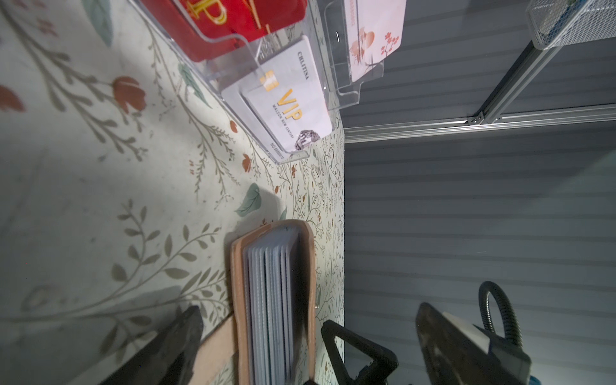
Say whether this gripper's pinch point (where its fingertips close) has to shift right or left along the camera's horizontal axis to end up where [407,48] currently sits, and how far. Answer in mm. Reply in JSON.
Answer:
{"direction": "right", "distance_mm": 225}

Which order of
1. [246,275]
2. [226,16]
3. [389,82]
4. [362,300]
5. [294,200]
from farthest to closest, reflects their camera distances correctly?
[362,300] > [389,82] > [294,200] > [246,275] > [226,16]

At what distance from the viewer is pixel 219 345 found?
119 mm

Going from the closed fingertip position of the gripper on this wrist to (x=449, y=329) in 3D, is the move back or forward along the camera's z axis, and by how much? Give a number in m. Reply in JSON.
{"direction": "back", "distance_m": 0.020}

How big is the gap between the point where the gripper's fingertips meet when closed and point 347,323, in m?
0.674

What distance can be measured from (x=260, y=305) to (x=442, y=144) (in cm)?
79.4

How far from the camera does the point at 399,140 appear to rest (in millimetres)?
767

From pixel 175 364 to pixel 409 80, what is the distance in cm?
67.9

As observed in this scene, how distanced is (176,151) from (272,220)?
106mm

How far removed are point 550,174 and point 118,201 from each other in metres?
0.947

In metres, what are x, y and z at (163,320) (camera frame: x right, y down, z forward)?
(-0.059, 0.049, 0.088)

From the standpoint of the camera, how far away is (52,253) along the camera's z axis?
0.190 feet

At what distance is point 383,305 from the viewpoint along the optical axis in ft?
2.149

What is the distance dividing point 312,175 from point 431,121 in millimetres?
608

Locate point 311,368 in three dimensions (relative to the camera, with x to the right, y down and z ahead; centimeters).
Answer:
(0.2, 10.9, 14.3)

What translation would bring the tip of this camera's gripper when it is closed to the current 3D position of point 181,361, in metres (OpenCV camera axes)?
(-0.048, 0.009, -0.012)

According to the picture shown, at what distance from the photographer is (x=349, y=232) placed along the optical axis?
73.4cm

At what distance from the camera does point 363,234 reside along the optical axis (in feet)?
2.363

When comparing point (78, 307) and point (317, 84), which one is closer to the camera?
point (78, 307)

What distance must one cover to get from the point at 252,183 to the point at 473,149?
794 mm

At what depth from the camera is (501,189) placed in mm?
647

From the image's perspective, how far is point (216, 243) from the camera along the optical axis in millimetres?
119

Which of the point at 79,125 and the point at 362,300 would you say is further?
the point at 362,300

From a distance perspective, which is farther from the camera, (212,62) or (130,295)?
(212,62)

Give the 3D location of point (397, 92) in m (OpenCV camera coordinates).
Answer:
(0.257, -0.269, 0.617)

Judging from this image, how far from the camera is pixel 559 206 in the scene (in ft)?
1.972

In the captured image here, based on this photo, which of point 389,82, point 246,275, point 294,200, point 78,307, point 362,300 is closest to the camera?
point 78,307
